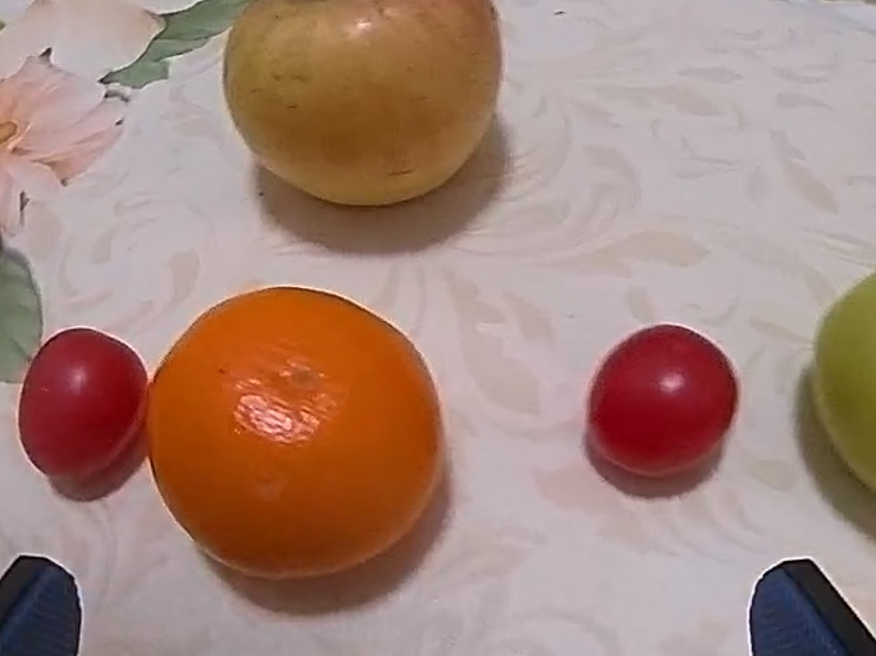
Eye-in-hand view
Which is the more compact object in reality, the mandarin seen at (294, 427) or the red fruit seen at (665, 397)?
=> the red fruit
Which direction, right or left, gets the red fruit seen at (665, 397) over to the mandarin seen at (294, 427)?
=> left
